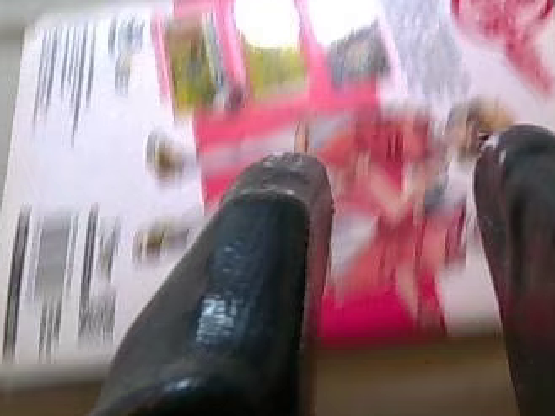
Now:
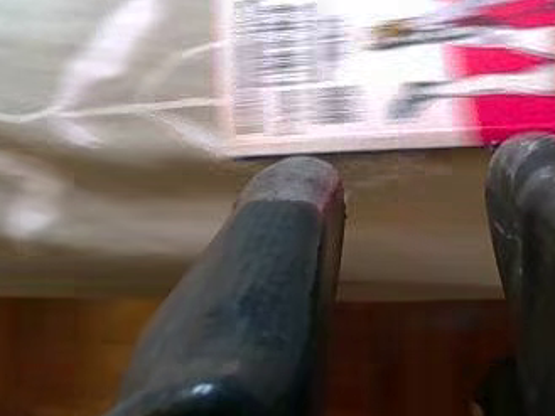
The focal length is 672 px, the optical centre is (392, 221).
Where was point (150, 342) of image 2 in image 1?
on the gripper
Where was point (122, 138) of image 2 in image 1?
out of view
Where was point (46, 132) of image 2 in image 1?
out of view
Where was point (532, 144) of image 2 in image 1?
on the gripper
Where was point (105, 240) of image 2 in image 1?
out of view
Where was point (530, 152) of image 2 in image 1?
on the gripper
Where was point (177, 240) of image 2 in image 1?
out of view
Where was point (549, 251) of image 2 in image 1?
on the gripper
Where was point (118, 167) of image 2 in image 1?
out of view
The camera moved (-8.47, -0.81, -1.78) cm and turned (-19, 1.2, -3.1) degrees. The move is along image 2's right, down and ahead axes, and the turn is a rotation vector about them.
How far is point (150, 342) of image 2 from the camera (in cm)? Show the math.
Match in image 1: it moves with the camera, so can't triangulate
Estimated depth ≈ 6.6 cm
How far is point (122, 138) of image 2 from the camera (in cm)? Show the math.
Match in image 1: out of view, so can't triangulate
Estimated depth ≈ 26.8 cm
